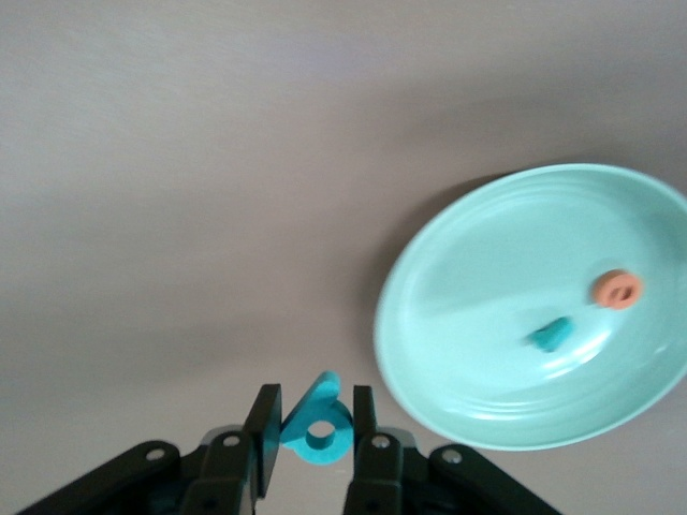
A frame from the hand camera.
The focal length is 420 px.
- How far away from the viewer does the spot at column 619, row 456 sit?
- Around 32.1 cm
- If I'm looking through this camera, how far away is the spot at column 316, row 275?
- Around 26.4 cm
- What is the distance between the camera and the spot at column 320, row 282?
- Around 26.6 cm
